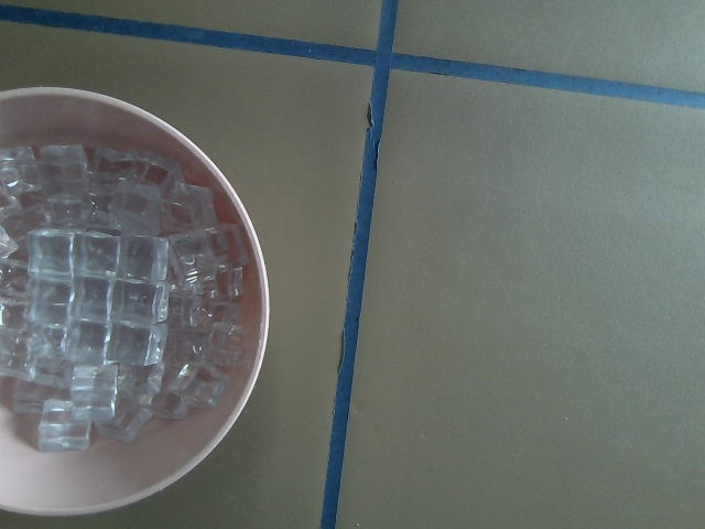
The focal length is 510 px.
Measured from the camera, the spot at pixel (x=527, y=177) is 0.34 m away.
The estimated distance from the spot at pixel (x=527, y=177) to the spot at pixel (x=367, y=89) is 0.12 m.
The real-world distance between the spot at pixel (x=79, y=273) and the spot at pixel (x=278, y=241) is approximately 0.12 m.
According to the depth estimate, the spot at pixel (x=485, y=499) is 0.35 m from the camera.
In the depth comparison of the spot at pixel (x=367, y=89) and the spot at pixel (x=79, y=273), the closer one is the spot at pixel (x=79, y=273).
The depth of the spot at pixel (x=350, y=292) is 0.34 m.
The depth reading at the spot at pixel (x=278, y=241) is 0.33 m.
